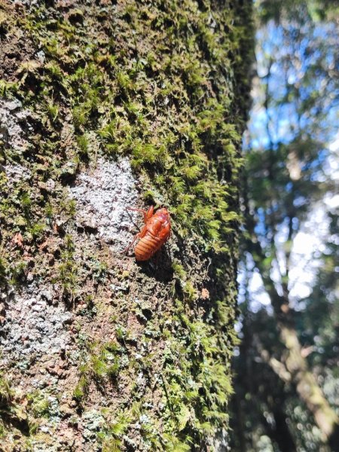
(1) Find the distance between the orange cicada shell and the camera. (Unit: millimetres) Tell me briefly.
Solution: Approximately 285 mm.
